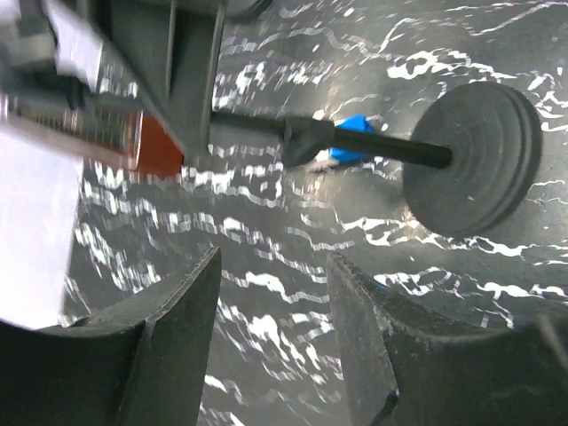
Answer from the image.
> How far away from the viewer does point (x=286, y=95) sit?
Around 40.5 centimetres
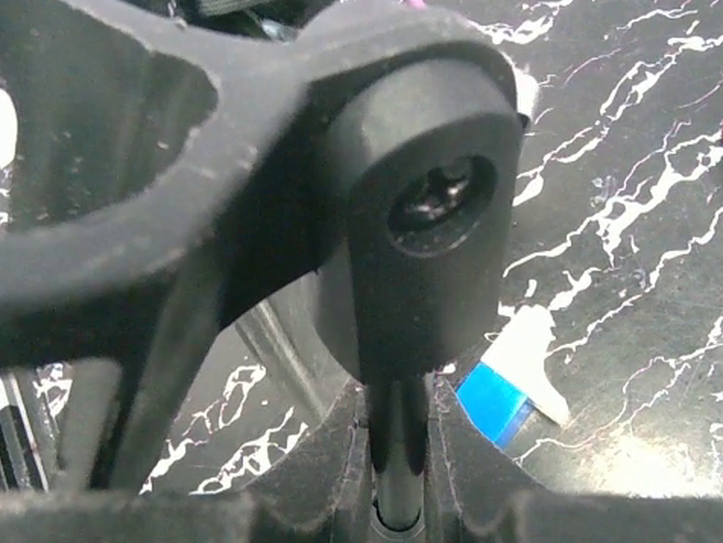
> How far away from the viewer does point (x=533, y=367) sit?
Around 32.6 centimetres
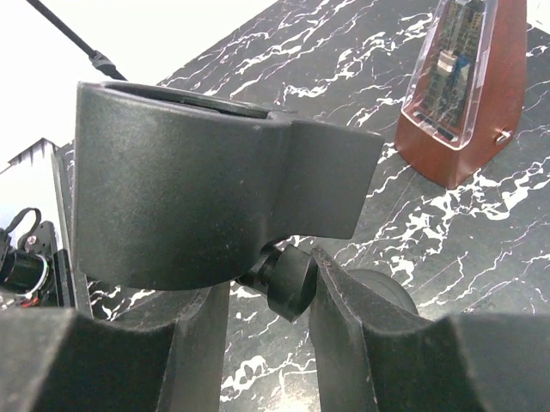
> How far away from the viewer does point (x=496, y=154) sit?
Around 37.3 centimetres
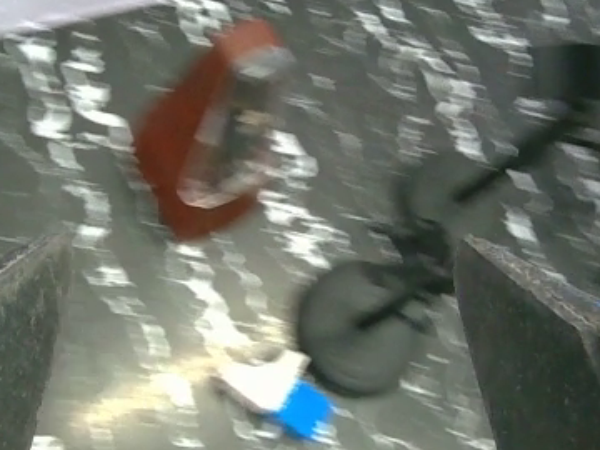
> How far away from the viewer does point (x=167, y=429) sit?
Around 49.3 centimetres
